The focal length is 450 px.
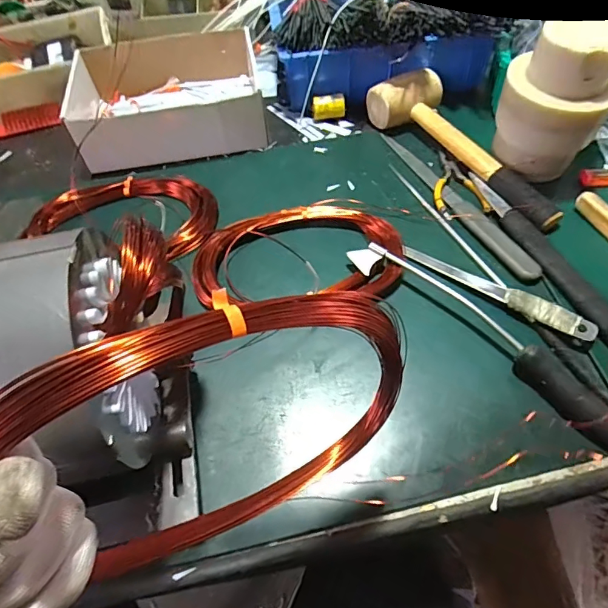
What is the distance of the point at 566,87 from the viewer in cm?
44.9

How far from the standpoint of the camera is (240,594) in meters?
0.971

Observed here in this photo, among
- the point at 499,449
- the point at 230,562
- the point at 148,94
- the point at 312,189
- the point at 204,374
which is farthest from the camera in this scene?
the point at 148,94

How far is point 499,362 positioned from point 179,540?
31.2 centimetres

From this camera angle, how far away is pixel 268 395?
1.329ft

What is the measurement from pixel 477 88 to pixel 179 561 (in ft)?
2.313

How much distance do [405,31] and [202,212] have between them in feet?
1.066

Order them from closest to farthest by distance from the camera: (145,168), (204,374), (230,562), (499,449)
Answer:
1. (230,562)
2. (499,449)
3. (204,374)
4. (145,168)

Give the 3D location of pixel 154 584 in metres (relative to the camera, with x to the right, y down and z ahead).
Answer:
(-0.109, 0.204, 0.330)

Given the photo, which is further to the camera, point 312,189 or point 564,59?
point 312,189

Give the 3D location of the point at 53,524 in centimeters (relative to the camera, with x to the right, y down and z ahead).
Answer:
(-9.5, 8.3, 17.1)

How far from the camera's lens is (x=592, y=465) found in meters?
0.363

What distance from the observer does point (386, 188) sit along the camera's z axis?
21.90 inches

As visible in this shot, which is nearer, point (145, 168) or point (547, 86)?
point (547, 86)

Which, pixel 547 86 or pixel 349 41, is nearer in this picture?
pixel 547 86

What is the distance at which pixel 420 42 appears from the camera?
0.562 metres

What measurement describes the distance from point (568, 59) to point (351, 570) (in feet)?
1.987

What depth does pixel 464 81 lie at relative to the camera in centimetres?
67.9

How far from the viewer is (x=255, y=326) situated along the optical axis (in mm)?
194

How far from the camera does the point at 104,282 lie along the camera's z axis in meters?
0.273

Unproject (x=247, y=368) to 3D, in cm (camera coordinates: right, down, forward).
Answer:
(-5.2, 6.0, 41.9)

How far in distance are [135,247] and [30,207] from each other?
0.422 metres

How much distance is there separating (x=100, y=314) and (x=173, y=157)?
0.431 metres
